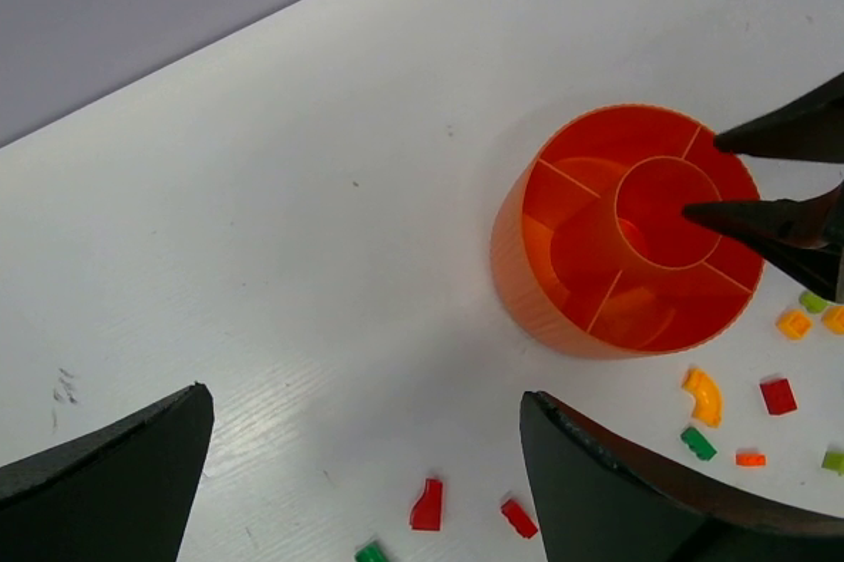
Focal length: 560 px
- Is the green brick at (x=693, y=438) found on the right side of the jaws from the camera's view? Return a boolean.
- True
